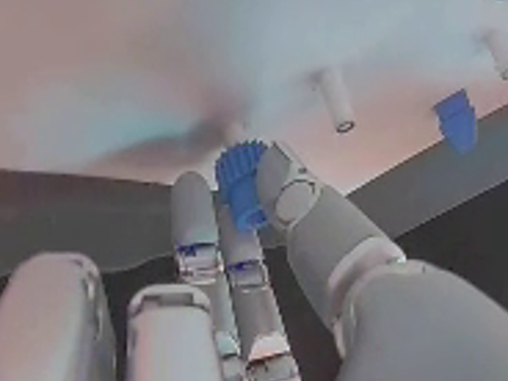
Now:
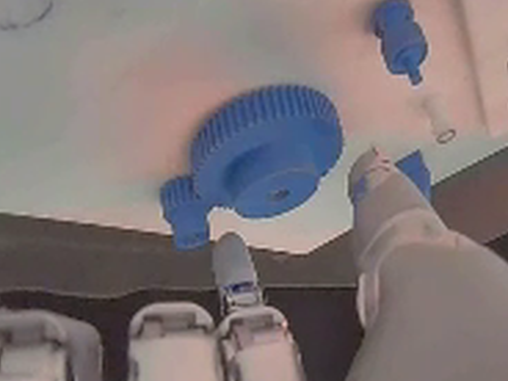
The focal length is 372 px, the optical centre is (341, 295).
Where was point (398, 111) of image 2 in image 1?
[461, 44]
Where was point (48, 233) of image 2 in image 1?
[59, 197]
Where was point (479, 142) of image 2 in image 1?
out of view
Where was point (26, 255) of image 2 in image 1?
[30, 228]
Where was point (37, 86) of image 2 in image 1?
out of view
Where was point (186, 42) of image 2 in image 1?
out of view
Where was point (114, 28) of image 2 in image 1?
out of view
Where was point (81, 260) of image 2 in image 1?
[94, 229]
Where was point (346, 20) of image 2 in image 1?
out of view
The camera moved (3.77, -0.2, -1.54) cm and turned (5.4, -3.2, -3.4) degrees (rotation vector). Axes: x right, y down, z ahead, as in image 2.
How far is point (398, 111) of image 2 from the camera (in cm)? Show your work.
Same point in image 1: (461, 44)
Lens distortion: too large to triangulate
Estimated depth ~ 16.0 cm
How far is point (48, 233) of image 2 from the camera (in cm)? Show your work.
Same point in image 1: (59, 197)
Lens distortion: too large to triangulate
Estimated depth ~ 14.5 cm
